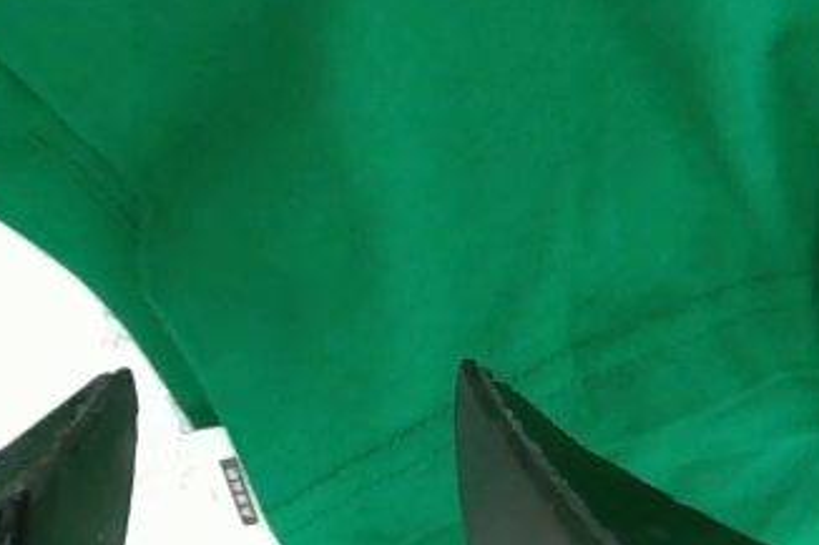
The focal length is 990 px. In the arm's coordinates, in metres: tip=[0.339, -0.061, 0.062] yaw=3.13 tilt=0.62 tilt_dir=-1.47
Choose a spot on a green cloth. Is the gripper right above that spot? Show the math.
Green cloth: pixel (594, 31)
Where the gripper would land: (311, 310)
Gap right in the picture ≈ 0.050 m
Gap up in the picture ≈ 0.053 m
Picture right, in the arm's axes = (cos(yaw), sin(yaw)) = (cos(3.13), sin(3.13)) = (-1.000, 0.012)
Picture up, in the arm's axes = (-sin(yaw), cos(yaw)) = (-0.012, -1.000)
Move = gap right · picture right + gap up · picture up = 0.050 · (-1.000, 0.012) + 0.053 · (-0.012, -1.000) = (-0.051, -0.052) m
Target = tip + move = (0.339, -0.061) + (-0.051, -0.052) = (0.288, -0.113) m
Length of the move = √((-0.051)² + (-0.052)²) = 0.073 m
Lined up (within 0.02 m)? 0.073 ≥ 0.02, so no
